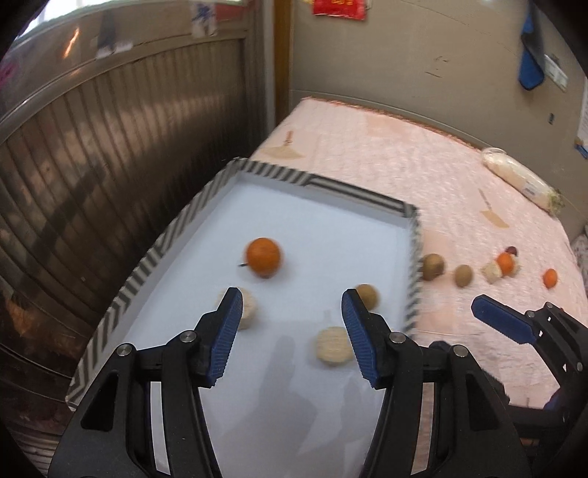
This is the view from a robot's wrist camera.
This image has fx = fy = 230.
Depth to the surface at column 284, row 219, please. A rough figure will do.

10 inches

Depth to the surface at column 195, row 169, please. A rough figure will do.

16 inches

Depth to the surface at column 431, row 102, please. A rough figure will do.

21 inches

Depth to the surface at column 334, row 81, please. A rough figure will do.

24 inches

Depth to the surface at column 203, row 139, please. A rough figure will do.

16 inches

